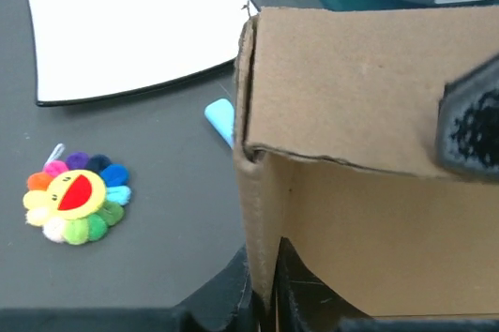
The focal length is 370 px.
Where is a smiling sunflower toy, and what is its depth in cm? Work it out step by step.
Position in the image: (76, 199)
Opposite edges: (27, 185), (123, 209)
Size in pixels = sqrt((123 - 27)^2 + (209 - 185)^2) = 99 px
True size: about 7.0 cm
Distance = focal length * true size / size in pixels = 370 * 7.0 / 99 = 26.2 cm
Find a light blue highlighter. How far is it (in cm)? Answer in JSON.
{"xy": [219, 113], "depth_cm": 29.3}
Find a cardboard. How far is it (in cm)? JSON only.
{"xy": [409, 239], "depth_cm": 17.2}
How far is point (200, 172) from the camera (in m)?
0.285
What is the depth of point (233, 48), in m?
0.331
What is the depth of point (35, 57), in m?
0.333
